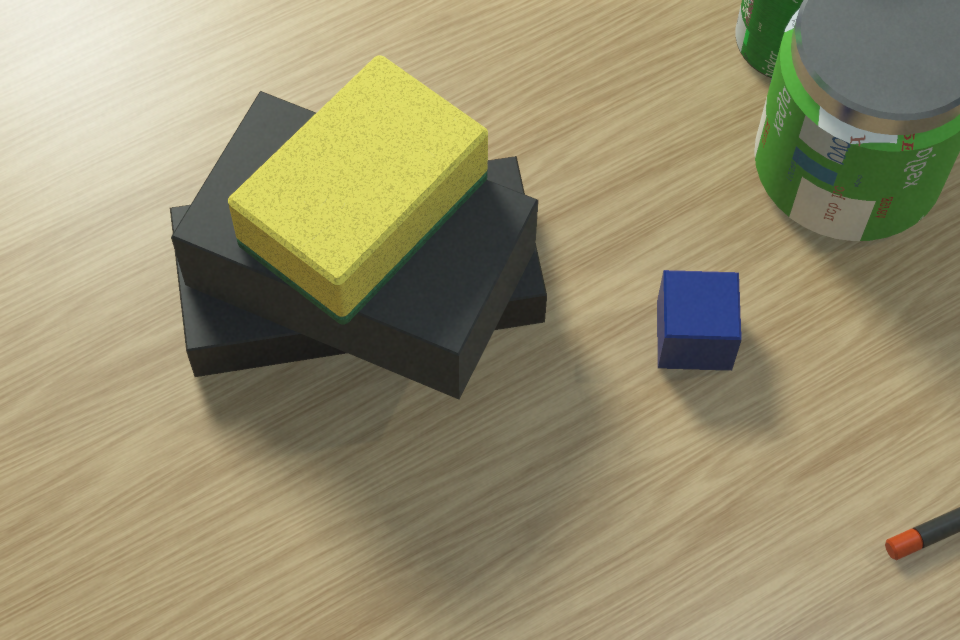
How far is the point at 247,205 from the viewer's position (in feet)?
2.30

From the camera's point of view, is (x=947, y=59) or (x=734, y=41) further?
(x=734, y=41)

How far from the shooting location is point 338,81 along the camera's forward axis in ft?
2.81

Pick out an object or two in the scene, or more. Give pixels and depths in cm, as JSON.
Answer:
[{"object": "sponge", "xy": [360, 188], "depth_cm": 70.4}]

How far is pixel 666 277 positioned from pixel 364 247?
0.15 m

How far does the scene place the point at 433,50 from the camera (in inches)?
34.05

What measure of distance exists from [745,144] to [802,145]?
0.245ft

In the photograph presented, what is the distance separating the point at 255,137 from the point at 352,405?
0.404 feet

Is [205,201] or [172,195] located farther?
[172,195]

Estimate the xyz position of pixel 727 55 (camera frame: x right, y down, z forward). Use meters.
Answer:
(0.119, -0.128, 0.865)

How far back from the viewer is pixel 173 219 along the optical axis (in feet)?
2.59

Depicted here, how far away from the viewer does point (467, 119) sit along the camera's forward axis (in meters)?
0.72

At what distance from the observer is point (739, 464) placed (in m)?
0.77

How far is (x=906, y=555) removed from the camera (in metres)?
0.75

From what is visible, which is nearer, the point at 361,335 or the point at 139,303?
the point at 361,335

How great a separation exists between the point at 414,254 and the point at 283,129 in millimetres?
83

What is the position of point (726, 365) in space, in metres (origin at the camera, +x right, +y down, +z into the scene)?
(0.108, 0.020, 0.783)

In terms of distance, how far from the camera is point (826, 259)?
814 mm
